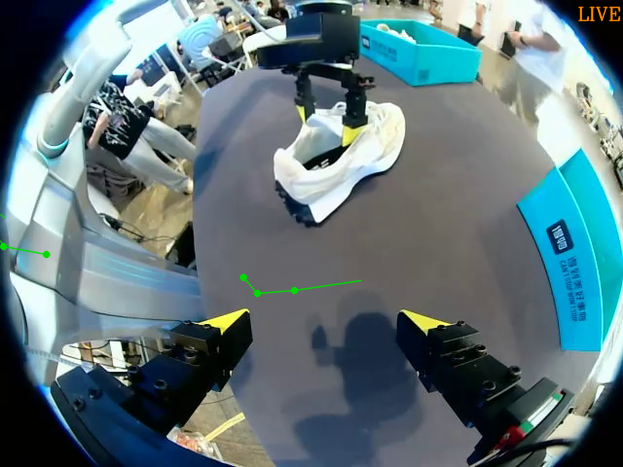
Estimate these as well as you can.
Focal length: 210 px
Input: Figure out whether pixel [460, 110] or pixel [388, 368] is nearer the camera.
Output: pixel [388, 368]
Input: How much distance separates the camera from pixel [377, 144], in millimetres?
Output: 285
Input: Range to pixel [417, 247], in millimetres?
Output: 294
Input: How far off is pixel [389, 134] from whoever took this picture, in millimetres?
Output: 300
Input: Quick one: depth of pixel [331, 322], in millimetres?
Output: 283
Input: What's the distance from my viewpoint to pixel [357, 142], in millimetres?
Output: 272
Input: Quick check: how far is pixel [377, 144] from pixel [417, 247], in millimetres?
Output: 171
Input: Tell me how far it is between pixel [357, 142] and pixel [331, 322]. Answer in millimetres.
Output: 266
